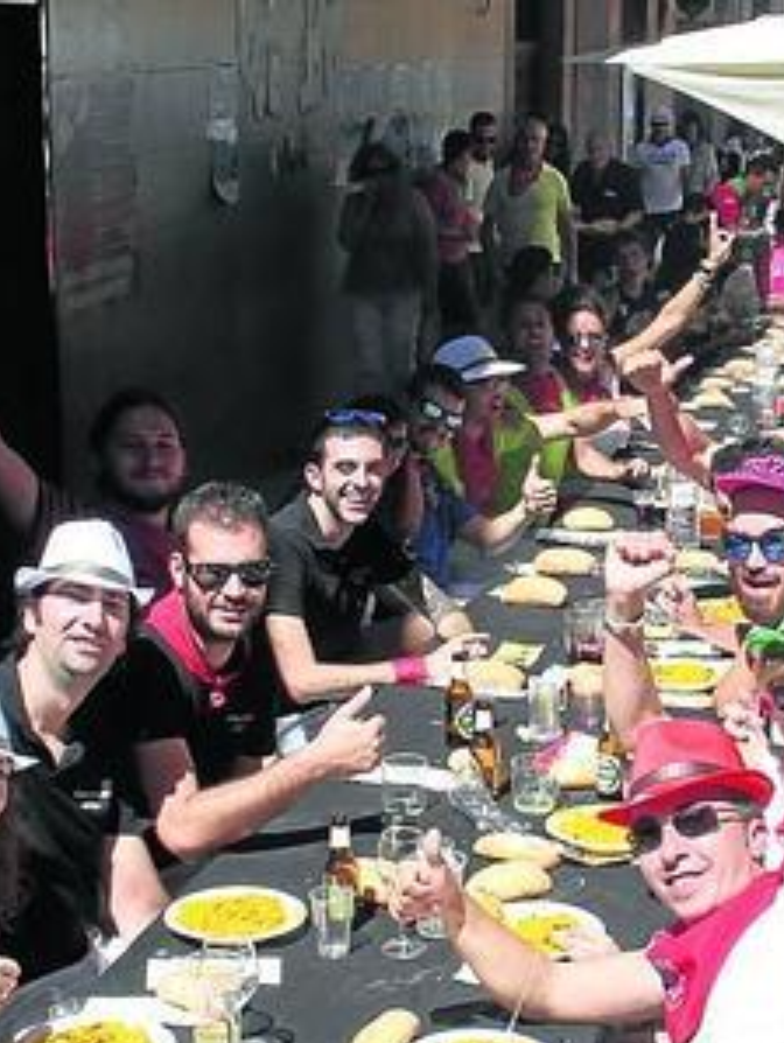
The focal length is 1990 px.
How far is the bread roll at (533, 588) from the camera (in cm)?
752.0
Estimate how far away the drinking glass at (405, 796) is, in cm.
551.2
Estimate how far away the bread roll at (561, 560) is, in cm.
804.7
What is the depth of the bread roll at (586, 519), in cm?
877.3
